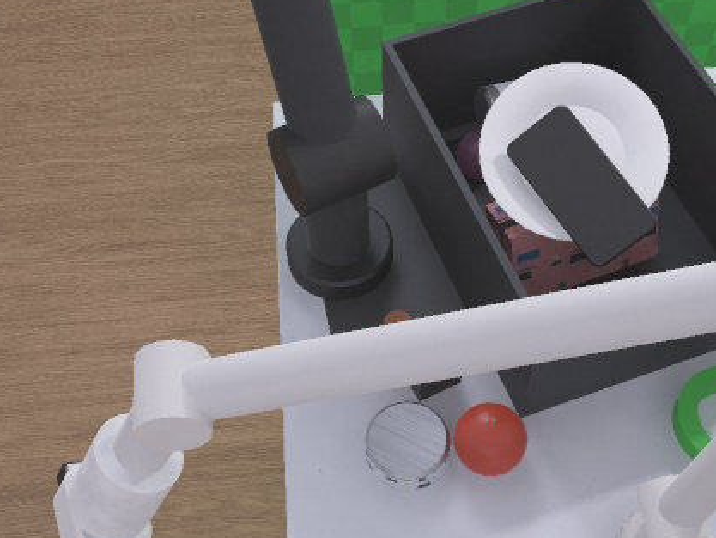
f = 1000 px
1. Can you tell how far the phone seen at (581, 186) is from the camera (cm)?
It's roughly 100.5 cm from the lens.
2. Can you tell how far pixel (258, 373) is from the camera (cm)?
It's roughly 62.5 cm from the lens.
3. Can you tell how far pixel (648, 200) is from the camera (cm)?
It's roughly 101.6 cm from the lens.
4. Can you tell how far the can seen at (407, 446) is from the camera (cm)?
It's roughly 97.9 cm from the lens.
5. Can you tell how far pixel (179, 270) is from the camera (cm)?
It's roughly 229.2 cm from the lens.
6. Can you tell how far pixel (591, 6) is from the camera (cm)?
It's roughly 116.7 cm from the lens.
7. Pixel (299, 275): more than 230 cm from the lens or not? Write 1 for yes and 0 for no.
0
